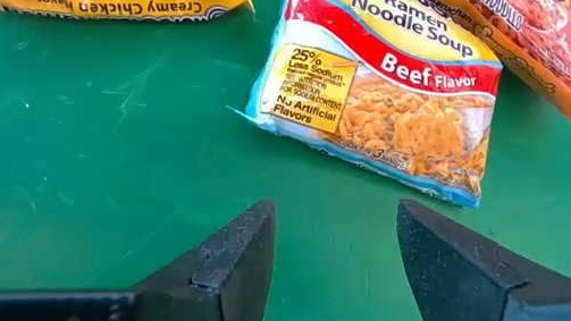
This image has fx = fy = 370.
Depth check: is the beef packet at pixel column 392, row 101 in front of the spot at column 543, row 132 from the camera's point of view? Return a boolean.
true
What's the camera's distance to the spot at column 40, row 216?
approximately 0.169 metres
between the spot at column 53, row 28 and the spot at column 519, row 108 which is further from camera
the spot at column 519, row 108
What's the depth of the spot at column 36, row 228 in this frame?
approximately 0.168 metres
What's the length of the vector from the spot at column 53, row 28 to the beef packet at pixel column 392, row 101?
approximately 0.171 metres
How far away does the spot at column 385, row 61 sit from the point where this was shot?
approximately 0.172 metres
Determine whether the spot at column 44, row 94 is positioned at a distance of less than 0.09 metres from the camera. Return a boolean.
false
